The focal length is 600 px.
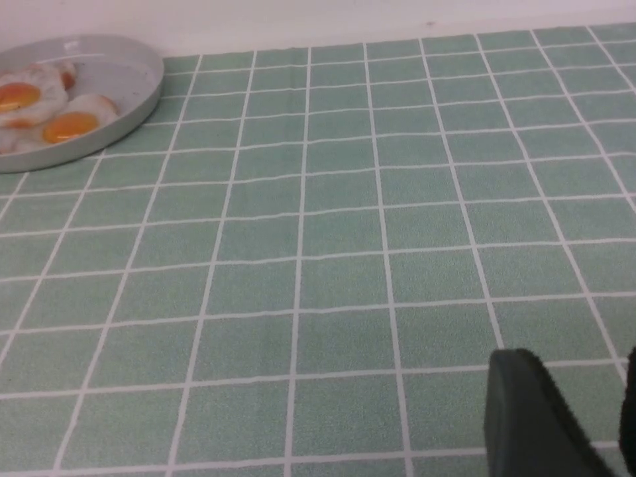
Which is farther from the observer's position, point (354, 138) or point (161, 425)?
point (354, 138)

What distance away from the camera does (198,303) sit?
320 millimetres

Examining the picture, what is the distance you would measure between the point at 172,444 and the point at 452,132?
0.912ft

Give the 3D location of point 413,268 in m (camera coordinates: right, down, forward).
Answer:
(0.052, 0.016, 0.323)

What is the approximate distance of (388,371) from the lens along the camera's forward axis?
0.903 feet

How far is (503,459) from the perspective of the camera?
0.274 feet

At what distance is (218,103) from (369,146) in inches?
5.56

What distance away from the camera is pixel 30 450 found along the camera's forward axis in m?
0.264

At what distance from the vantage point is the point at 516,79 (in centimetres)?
46.7

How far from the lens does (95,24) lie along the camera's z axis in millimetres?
550

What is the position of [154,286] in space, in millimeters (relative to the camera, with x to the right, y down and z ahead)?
(-90, 26, 334)

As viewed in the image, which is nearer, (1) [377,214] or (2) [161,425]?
(2) [161,425]

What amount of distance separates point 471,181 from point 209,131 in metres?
0.198

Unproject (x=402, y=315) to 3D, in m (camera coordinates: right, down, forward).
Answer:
(0.042, 0.039, 0.299)

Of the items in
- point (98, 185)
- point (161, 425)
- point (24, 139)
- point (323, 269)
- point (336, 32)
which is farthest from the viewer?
point (336, 32)

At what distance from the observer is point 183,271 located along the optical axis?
34.0 centimetres

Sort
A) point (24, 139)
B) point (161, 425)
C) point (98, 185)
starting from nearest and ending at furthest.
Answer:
point (161, 425)
point (98, 185)
point (24, 139)

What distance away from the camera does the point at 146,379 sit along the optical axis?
28.6 cm

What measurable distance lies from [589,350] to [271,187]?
21.4 cm

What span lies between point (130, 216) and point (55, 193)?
0.215 ft

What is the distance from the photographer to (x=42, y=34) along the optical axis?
554 mm

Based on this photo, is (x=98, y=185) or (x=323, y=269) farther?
(x=98, y=185)

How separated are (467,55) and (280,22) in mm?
169
